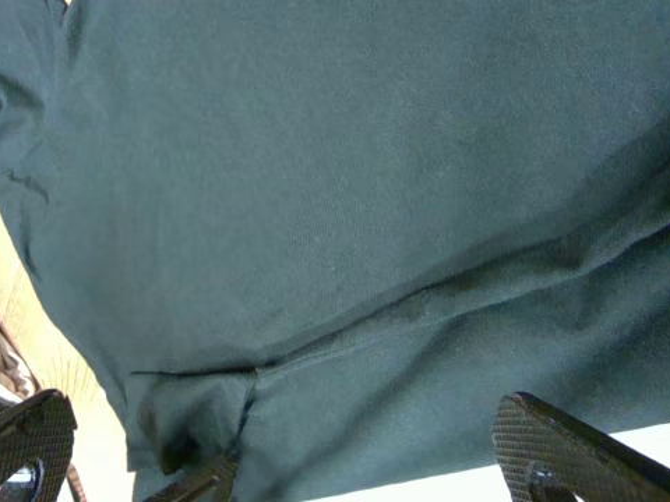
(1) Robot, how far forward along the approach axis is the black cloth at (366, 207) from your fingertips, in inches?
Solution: 5.6 in
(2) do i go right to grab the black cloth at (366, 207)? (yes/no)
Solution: yes
